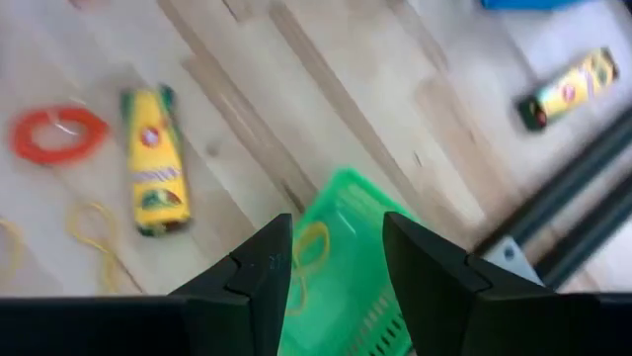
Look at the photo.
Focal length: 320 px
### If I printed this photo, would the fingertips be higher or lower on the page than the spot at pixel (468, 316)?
higher

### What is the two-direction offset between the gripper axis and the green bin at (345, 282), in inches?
0.5 in right, then 4.8 in down

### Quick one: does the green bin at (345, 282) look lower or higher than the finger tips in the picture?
lower

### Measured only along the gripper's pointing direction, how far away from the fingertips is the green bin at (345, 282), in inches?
4.9 in

